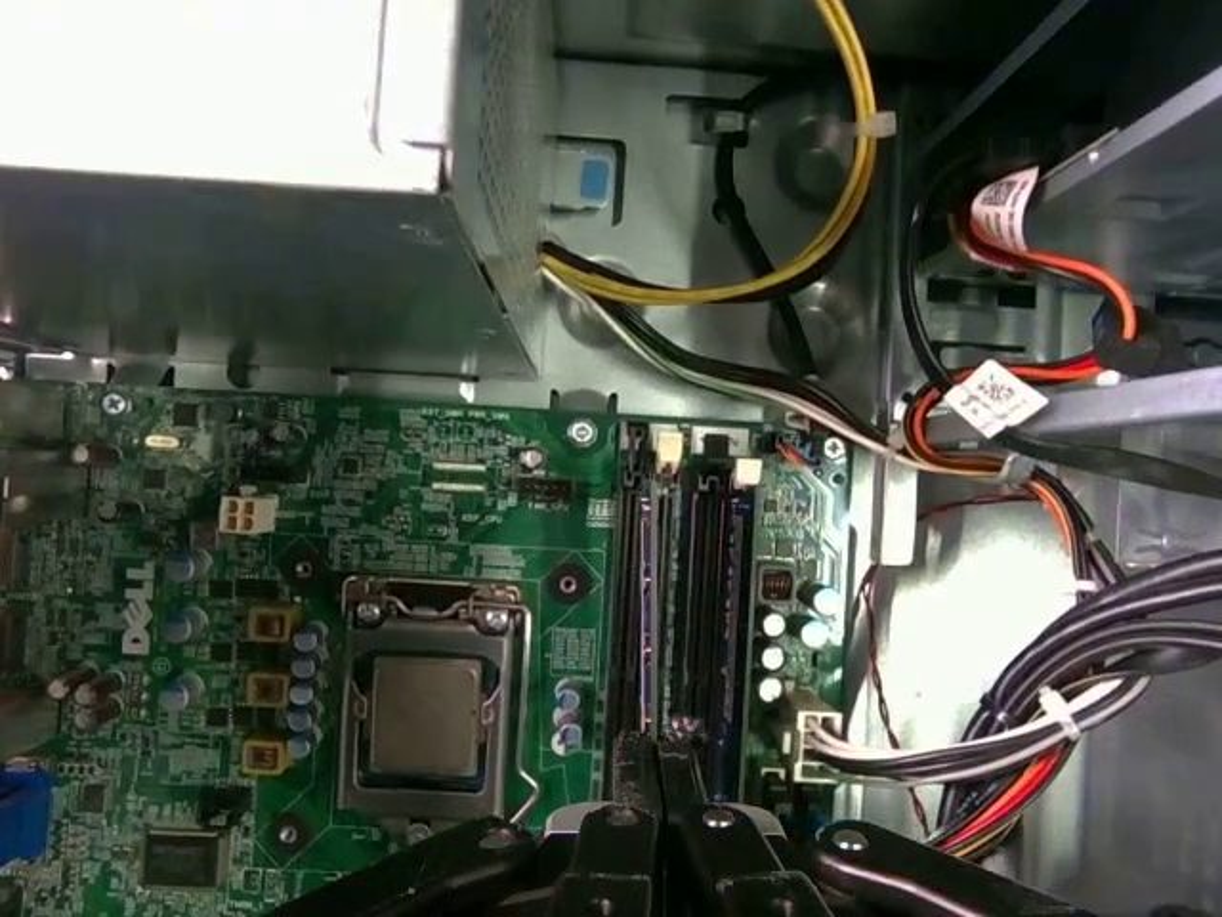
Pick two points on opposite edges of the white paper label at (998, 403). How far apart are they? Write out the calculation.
True size ≈ 1.4 cm
Opposite edges: (970, 375), (1019, 423)
Size in the image = √((1019 - 970)² + (423 - 375)²) = 69 px
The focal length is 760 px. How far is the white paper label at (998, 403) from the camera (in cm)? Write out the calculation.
Distance from the camera = focal length × true size / size in the image = 760 × 1.4 / 69 = 15.4 cm
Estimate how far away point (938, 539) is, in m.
0.235
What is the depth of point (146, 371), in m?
0.219
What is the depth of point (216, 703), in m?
0.213
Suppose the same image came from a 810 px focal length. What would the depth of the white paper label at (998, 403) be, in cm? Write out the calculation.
Distance from the camera = focal length × true size / size in the image = 810 × 1.4 / 69 = 16.4 cm
